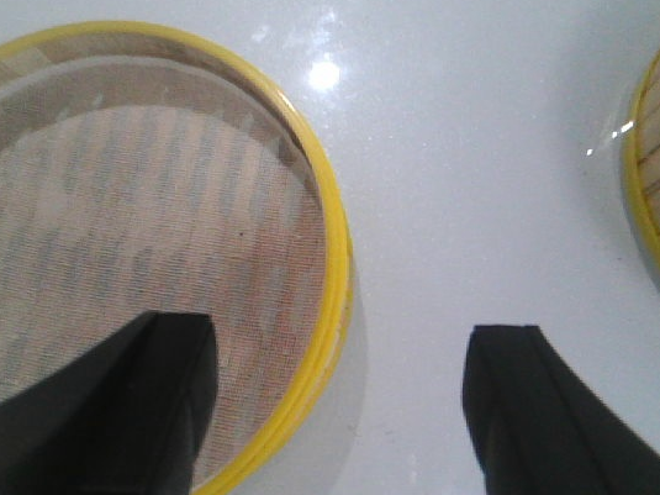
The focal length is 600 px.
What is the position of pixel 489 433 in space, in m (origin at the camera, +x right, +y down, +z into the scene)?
(0.025, 0.029, 0.097)

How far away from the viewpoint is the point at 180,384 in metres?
0.094

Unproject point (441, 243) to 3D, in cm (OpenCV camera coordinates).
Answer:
(5.6, -0.2, 30.5)

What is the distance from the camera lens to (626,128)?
306 mm

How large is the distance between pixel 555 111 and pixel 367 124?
99 mm

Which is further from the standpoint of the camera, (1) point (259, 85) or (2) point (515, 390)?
(1) point (259, 85)

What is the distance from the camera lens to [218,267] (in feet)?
0.962

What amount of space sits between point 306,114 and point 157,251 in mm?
107

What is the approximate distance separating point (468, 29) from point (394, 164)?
0.089 m

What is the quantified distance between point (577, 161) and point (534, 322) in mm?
86

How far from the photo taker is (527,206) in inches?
11.99

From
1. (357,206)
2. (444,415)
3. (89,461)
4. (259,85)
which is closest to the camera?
(89,461)

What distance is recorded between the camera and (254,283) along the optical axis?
0.950 ft

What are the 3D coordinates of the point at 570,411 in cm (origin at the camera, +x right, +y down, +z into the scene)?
(3.4, 2.3, 8.7)

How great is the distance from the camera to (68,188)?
30.3 centimetres

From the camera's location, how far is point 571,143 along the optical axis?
0.309m

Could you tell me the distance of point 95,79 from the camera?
0.302 meters

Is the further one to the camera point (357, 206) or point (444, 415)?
point (357, 206)

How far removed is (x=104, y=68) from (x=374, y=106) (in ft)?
0.453

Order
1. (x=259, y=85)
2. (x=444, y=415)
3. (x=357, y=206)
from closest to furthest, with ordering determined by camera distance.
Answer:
(x=259, y=85) → (x=444, y=415) → (x=357, y=206)

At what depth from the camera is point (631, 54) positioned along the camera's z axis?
0.316 meters

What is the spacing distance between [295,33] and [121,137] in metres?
0.112
